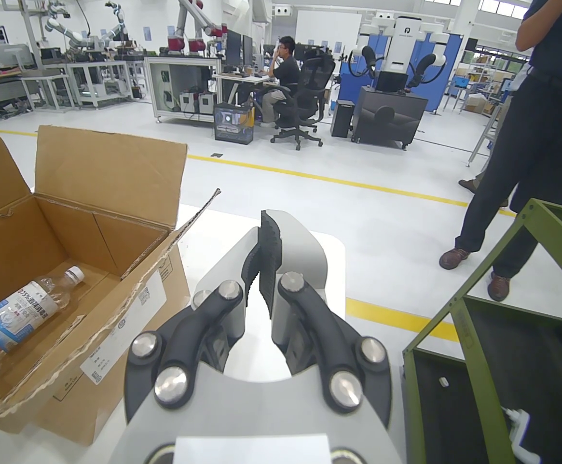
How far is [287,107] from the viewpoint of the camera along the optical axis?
2.630 metres

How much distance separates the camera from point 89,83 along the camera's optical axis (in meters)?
3.450

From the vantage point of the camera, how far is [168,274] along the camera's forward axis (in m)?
0.317

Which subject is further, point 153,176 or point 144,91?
point 144,91

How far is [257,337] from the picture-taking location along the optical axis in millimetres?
376

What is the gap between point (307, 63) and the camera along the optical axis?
7.604 ft

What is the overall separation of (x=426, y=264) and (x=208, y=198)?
62.03 inches

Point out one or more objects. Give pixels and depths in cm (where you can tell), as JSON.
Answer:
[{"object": "green cart", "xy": [471, 295]}, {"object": "box", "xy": [109, 176], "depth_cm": 32.8}, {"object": "bottle", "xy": [17, 315], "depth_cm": 28.5}]

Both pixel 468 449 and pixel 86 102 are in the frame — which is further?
pixel 86 102

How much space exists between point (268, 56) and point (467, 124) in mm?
4449

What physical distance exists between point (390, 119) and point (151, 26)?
584.6cm

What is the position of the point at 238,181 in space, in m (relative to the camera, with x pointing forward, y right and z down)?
(2.037, -0.394, -0.449)

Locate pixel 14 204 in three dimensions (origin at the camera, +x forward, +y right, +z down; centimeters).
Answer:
(33.0, -44.6, -4.6)

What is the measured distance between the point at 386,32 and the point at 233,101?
2.094m

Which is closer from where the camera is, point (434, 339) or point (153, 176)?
point (153, 176)

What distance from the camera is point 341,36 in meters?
5.038

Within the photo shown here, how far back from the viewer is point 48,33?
11.377 ft

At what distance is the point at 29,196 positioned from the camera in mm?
351
